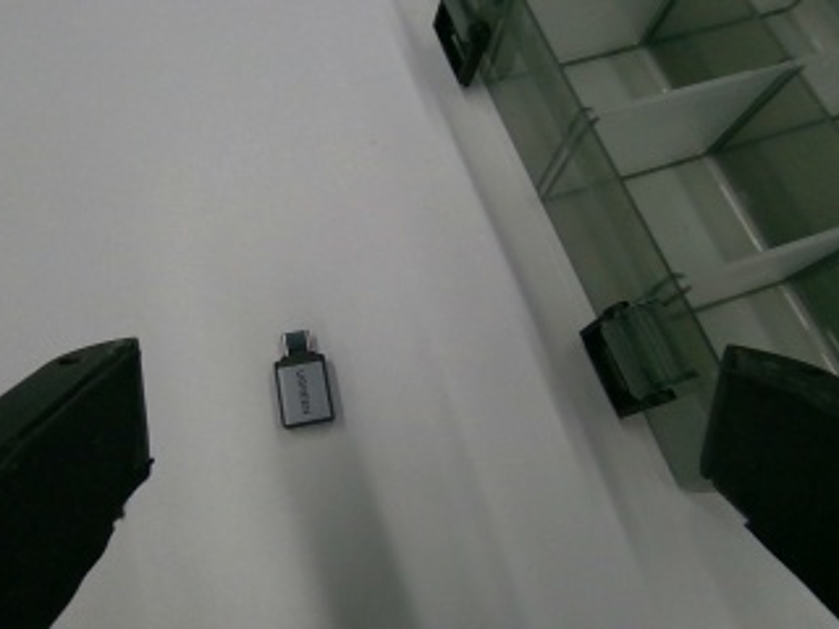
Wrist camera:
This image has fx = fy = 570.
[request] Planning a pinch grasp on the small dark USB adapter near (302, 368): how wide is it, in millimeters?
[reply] 14
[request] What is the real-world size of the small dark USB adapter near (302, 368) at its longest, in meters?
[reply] 0.025
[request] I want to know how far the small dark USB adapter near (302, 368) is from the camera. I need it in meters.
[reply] 0.158
